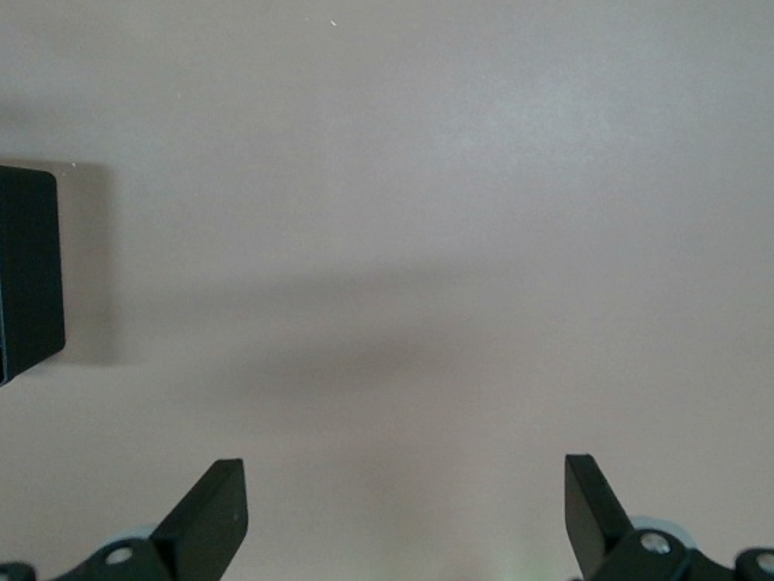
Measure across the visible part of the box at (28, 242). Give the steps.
Real size ≈ 22.2 cm
Edges: (28, 169), (28, 368)
Apparent size = 368 - 169 = 199 px
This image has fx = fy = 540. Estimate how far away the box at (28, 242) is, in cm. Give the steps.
Distance = focal length × real size / apparent size = 540 × 22.2 / 199 = 60.2 cm
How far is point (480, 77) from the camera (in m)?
0.61
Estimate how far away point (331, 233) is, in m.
0.64
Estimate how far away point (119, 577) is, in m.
0.10
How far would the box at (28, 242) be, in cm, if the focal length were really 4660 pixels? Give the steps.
Distance = focal length × real size / apparent size = 4660 × 22.2 / 199 = 519.9 cm
